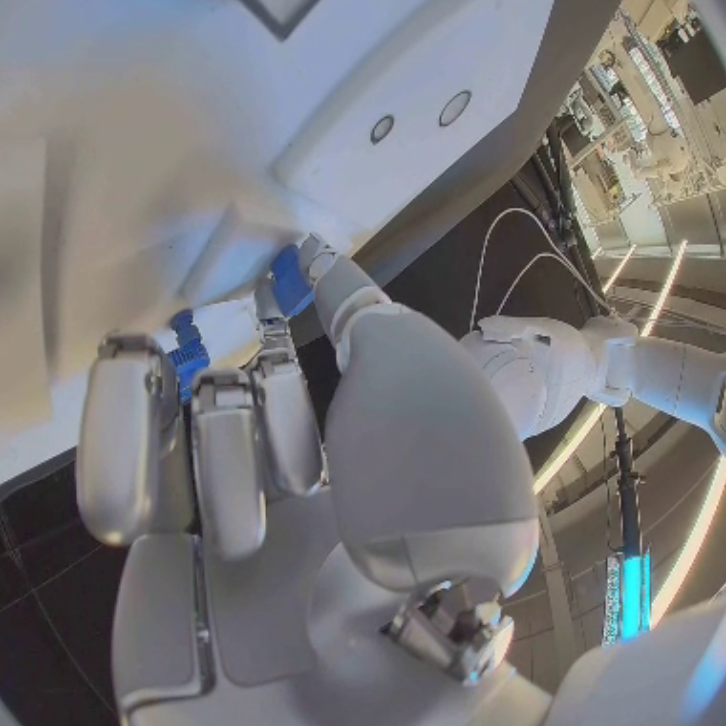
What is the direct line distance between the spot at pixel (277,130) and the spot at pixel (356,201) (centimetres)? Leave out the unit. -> 7.3
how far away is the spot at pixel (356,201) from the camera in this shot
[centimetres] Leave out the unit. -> 13.6
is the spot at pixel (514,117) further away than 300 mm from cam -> No
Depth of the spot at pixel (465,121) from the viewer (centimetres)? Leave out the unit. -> 12.7
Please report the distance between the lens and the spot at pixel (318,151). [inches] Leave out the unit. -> 3.2
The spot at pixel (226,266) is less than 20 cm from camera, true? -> Yes
